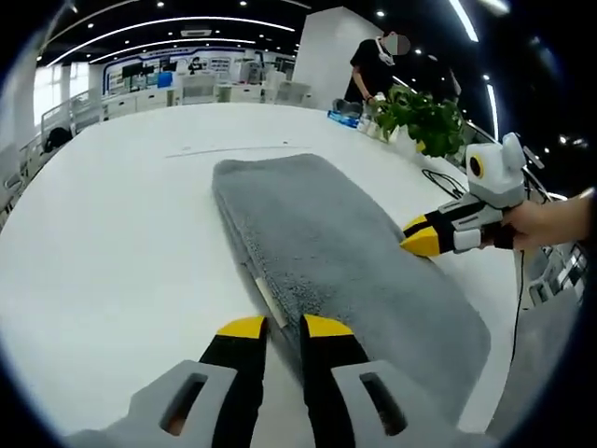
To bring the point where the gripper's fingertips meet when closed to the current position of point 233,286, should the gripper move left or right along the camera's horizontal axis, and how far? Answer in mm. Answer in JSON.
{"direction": "left", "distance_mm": 41}

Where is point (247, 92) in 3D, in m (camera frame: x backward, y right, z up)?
(-2.058, -0.570, 1.710)

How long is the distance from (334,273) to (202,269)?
10.1 centimetres

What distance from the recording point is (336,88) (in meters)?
2.391

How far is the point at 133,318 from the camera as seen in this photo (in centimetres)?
9.4

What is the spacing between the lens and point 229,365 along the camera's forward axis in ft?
0.199

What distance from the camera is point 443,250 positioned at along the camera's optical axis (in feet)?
0.539

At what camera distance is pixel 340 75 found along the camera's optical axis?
2260 mm

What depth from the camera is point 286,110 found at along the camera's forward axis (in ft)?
2.464

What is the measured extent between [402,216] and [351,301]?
20.4cm

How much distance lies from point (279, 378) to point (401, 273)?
5.23 inches

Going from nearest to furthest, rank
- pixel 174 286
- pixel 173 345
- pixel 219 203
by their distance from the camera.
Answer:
pixel 173 345, pixel 174 286, pixel 219 203

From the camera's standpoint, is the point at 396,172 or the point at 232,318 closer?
the point at 232,318

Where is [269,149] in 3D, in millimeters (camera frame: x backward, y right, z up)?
(-345, -43, 143)

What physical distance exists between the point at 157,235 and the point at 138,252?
25 mm

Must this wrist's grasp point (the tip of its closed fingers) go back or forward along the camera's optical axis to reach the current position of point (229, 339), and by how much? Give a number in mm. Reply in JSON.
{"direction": "back", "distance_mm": 46}

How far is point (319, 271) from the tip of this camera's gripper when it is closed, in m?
0.034

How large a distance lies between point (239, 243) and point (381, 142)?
76.6cm

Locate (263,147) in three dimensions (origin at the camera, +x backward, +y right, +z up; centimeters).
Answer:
(-35.1, -5.5, 15.1)

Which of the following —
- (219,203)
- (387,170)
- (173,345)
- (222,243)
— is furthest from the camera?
(387,170)

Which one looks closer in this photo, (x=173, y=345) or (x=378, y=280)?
(x=173, y=345)

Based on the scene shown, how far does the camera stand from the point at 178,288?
123 millimetres

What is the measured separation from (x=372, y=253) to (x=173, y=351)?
0.174 meters

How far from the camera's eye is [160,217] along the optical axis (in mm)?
168

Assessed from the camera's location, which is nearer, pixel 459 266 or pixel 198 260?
pixel 198 260

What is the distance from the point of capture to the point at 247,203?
0.183 m

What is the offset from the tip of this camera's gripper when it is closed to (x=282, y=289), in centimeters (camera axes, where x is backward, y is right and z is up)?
(-0.3, -0.4, 0.9)
